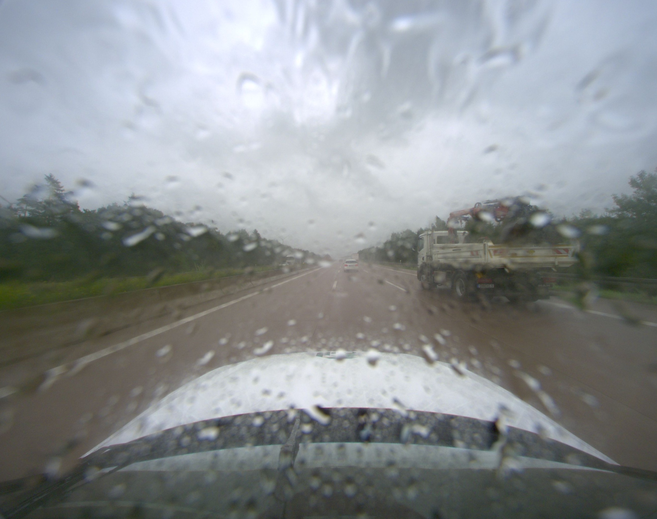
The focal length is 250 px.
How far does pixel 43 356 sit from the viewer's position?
4179 mm

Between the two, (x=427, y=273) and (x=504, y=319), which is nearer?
(x=504, y=319)

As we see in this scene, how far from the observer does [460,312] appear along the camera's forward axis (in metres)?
6.84

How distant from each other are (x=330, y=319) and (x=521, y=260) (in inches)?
195

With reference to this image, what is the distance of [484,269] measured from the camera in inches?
249

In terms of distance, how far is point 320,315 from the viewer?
6439 millimetres

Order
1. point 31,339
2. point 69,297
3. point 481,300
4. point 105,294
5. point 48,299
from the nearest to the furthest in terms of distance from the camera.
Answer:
point 31,339 → point 48,299 → point 69,297 → point 105,294 → point 481,300

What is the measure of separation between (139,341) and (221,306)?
3492mm

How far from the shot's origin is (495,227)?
6.05 m

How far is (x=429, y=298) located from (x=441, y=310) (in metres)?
1.99

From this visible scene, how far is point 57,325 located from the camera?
14.9 ft

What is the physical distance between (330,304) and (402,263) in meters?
37.5

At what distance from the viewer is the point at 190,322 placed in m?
6.26

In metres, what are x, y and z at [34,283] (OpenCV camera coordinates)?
(-5.95, 0.51, 4.90)

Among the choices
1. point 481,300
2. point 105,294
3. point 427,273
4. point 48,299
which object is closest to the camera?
point 48,299

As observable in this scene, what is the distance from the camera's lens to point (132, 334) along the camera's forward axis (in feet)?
18.1

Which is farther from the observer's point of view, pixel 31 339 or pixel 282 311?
pixel 282 311

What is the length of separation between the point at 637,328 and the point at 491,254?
3.03 meters

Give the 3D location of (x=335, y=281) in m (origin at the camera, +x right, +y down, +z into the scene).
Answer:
(0.19, 1.61, 17.00)

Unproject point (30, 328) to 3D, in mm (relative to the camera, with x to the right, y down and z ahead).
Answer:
(-5098, 1175, 4143)

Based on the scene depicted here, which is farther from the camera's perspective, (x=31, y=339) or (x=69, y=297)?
(x=69, y=297)

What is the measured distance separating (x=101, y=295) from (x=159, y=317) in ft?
4.83

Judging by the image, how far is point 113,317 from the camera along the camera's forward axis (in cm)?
561
